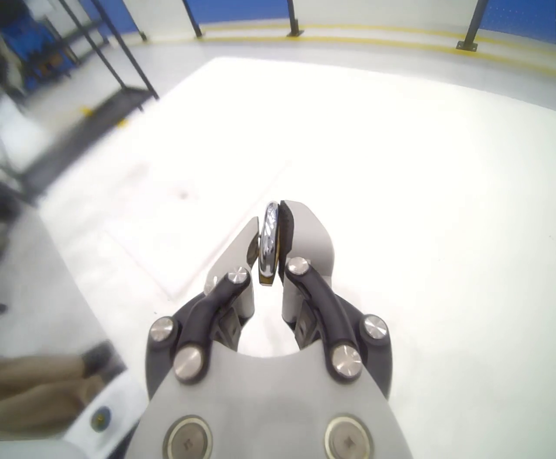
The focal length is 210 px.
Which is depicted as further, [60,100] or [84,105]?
[60,100]

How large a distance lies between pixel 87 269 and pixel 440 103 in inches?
22.98

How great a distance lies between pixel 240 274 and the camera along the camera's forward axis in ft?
0.285

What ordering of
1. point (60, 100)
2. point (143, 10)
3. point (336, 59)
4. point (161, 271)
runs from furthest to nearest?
1. point (143, 10)
2. point (60, 100)
3. point (336, 59)
4. point (161, 271)

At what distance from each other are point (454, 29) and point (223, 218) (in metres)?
2.212

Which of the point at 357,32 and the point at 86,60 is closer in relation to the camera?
the point at 357,32

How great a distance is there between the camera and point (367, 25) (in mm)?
1644

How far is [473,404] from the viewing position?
14.8cm

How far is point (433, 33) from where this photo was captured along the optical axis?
141.4 centimetres

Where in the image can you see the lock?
[267, 252]

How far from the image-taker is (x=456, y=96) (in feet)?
0.986

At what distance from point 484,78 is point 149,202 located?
188.8 cm

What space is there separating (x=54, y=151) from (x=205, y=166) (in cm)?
113.0

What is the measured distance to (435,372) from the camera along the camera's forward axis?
16.6 centimetres

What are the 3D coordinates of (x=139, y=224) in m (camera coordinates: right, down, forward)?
(-0.202, 0.005, 0.313)

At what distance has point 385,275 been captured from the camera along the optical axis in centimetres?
21.2

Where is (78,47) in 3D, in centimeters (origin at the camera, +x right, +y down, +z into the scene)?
(-290.9, -262.1, 279.9)

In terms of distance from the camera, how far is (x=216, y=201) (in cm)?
30.6
